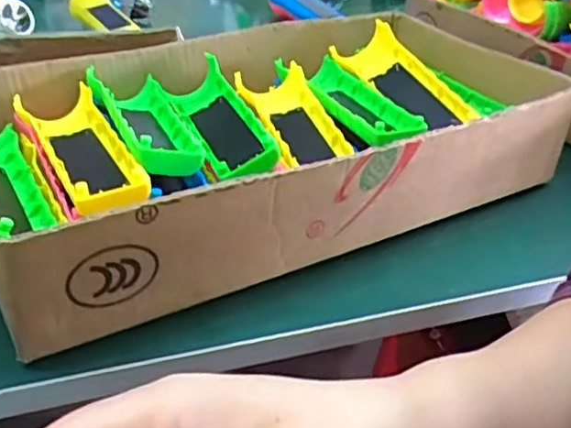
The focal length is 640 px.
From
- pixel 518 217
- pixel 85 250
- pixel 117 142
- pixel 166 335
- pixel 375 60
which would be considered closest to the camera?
pixel 85 250

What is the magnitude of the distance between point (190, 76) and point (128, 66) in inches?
2.53

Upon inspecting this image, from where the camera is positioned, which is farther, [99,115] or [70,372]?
[99,115]

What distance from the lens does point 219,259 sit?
35.0 cm

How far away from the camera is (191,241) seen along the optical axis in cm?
33.2

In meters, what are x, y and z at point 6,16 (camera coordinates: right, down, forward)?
(-0.355, -0.251, 0.816)

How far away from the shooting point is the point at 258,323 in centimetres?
35.5

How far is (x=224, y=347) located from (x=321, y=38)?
373 mm

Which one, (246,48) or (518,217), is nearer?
(518,217)

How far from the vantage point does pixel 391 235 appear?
0.435 m

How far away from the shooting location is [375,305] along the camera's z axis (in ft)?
1.238

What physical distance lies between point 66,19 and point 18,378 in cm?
93.0

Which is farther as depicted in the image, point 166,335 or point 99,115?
point 99,115

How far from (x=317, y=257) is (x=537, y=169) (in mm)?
203

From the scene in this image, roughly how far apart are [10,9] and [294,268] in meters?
0.611

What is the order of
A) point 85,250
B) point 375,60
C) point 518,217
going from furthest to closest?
point 375,60 > point 518,217 > point 85,250

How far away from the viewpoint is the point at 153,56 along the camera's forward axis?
514 mm

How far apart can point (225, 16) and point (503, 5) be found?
3.232ft

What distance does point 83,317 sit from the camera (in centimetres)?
32.1

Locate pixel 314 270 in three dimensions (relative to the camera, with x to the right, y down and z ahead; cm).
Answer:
(1.8, 3.6, 40.1)

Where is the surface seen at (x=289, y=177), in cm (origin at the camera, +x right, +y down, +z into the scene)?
(0.2, -1.9, 34.5)

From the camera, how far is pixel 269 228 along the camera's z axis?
0.361 metres

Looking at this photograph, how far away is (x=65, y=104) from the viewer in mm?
462
